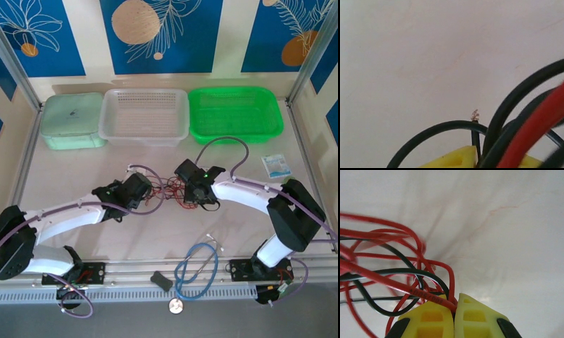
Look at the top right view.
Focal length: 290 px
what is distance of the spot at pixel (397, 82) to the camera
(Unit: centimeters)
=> 22.4 centimetres
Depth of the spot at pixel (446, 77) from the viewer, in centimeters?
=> 20.6 centimetres
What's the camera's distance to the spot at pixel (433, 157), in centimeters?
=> 20.1 centimetres
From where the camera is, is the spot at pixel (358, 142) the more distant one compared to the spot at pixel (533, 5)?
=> yes
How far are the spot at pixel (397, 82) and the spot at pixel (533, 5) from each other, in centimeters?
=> 11.6 centimetres
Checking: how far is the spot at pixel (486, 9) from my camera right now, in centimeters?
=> 20.0 centimetres
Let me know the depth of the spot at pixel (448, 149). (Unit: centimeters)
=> 19.6 centimetres
